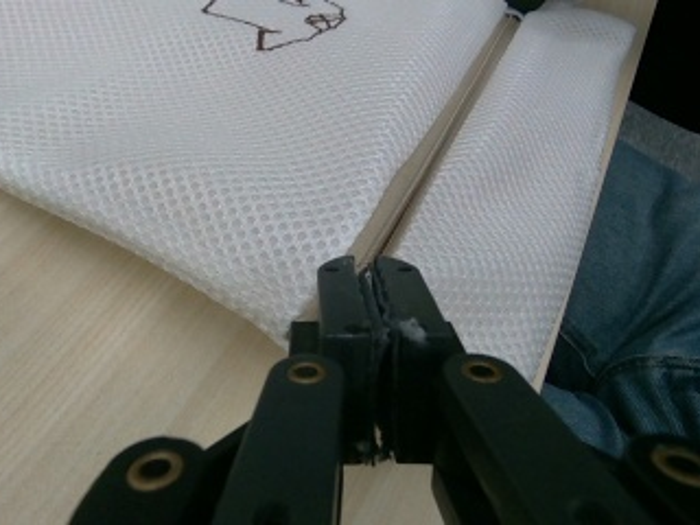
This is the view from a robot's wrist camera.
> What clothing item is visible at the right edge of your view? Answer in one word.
Jeans
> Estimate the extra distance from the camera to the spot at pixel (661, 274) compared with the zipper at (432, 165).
8.9 cm
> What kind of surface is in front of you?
A light wood-grain tabletop
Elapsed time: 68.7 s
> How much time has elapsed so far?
68.7 seconds have elapsed.
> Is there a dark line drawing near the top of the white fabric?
Yes, there is.
